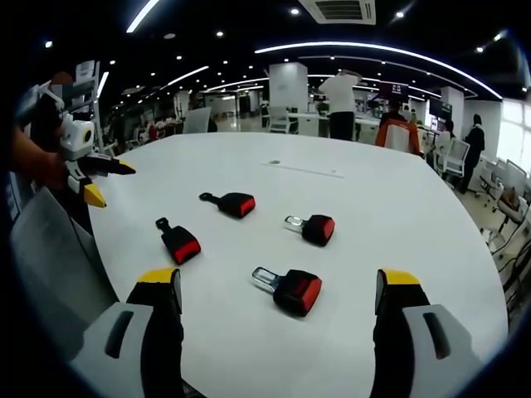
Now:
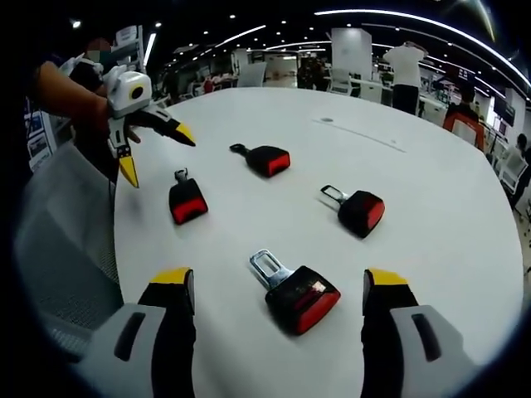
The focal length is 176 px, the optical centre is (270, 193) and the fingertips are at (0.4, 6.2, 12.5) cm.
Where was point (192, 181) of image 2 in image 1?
[179, 228]
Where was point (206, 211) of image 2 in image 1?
[199, 251]
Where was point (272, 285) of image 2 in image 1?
[273, 288]
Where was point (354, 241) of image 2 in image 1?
[318, 249]
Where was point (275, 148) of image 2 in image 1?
[241, 194]
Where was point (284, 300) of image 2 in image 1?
[286, 293]
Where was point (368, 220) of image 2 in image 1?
[325, 233]
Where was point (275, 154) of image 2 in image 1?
[244, 199]
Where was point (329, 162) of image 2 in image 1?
[284, 199]
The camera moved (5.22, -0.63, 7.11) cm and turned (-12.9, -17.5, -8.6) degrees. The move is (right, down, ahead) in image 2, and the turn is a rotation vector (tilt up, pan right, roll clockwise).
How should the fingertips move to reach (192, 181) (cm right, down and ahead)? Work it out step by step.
Same point in image 1: (179, 228)
Lens distortion: too large to triangulate
Depth ~ 26.7 cm
Right of the camera ~ -12.9 cm
Down from the camera ~ -2.0 cm
From the fingertips = (right, down, depth) - fingertips = (-12.9, -2.0, 26.7) - (0.4, 6.2, 12.5) = (-13.3, -8.2, 14.2) cm
Would closing now pinch that exact spot? no
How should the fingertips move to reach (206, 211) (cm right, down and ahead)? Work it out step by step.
Same point in image 1: (199, 251)
Lens distortion: too large to triangulate
Depth ~ 23.9 cm
Right of the camera ~ -9.3 cm
Down from the camera ~ 2.6 cm
From the fingertips = (right, down, depth) - fingertips = (-9.3, 2.6, 23.9) - (0.4, 6.2, 12.5) = (-9.7, -3.6, 11.4) cm
Would closing now pinch that exact spot? no
